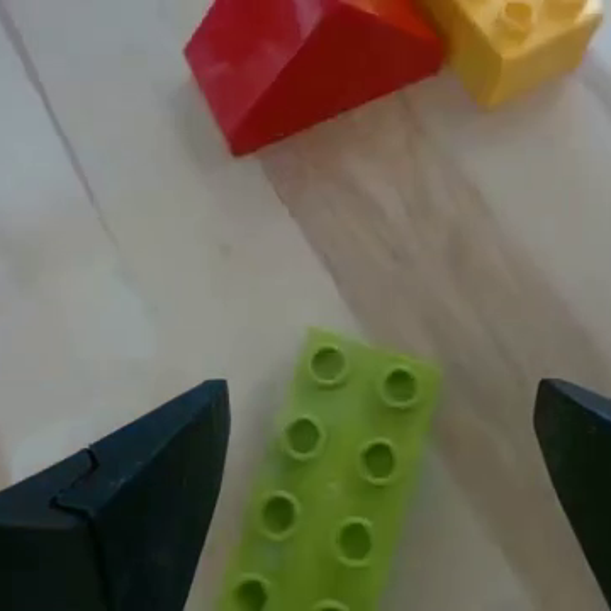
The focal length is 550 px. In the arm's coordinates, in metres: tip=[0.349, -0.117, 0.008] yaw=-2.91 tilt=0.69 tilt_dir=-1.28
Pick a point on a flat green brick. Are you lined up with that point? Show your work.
Flat green brick: at (338, 476)
Spot straight below the gripper: (391, 412)
Error right in the image: about -0.011 m
Error up in the image: about -0.013 m
Image right, in the arm's axes = (cos(yaw), sin(yaw)) = (cos(-2.91), sin(-2.91)) = (-0.973, -0.230)
Image up, in the arm's axes = (-sin(yaw), cos(yaw)) = (0.230, -0.973)
Move = error right * image right + error up * image up = -0.011 * (-0.973, -0.230) + (-0.013) * (0.230, -0.973) = (0.008, 0.015) m
Target = tip + move = (0.349, -0.117) + (0.008, 0.015) = (0.357, -0.102) m
Distance to move = sqrt(0.008^2 + 0.015^2) = 0.017 m
Lined up (within 0.02 m)? 0.017 < 0.02, so yes
